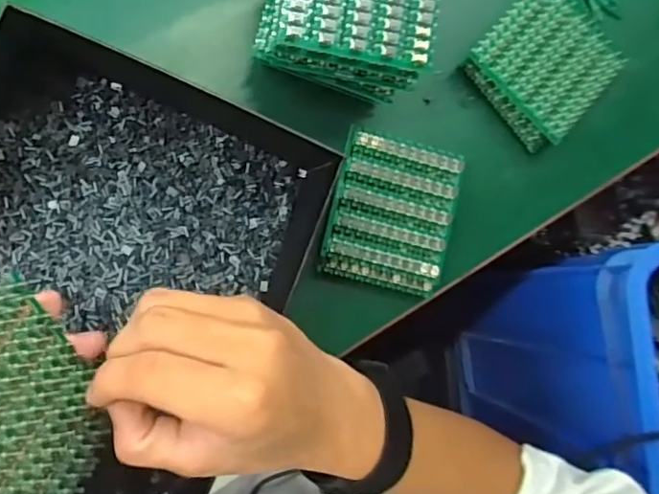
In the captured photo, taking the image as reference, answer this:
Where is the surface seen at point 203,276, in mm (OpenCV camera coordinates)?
(-73, 17, 324)

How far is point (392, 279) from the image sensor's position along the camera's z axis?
1.303 feet

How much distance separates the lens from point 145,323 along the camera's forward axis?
0.741ft

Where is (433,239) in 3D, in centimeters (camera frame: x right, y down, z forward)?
(6.7, -0.5, 39.6)

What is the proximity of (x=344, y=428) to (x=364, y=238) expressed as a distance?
14.2cm

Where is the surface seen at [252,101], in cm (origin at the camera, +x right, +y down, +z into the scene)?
(-5.4, -9.9, 39.2)

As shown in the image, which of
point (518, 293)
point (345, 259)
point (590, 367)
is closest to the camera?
point (345, 259)

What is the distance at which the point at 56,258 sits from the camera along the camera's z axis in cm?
30.0

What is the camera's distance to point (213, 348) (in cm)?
22.2

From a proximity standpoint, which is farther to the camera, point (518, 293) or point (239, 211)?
point (518, 293)

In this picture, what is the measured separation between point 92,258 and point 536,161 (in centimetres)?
32.0

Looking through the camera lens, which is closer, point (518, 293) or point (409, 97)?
point (409, 97)

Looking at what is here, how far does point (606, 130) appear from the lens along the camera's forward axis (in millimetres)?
491

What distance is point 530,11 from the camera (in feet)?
1.377

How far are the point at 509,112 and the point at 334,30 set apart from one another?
0.169 m

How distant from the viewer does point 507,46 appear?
0.416 metres

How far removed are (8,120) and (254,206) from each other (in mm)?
146

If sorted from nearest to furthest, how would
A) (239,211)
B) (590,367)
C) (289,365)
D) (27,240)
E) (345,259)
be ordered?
(289,365) < (27,240) < (239,211) < (345,259) < (590,367)

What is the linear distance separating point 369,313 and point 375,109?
0.142 meters

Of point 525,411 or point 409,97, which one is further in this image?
point 525,411

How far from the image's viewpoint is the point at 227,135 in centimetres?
34.2

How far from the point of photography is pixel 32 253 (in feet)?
0.980

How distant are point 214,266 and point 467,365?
57.8 centimetres
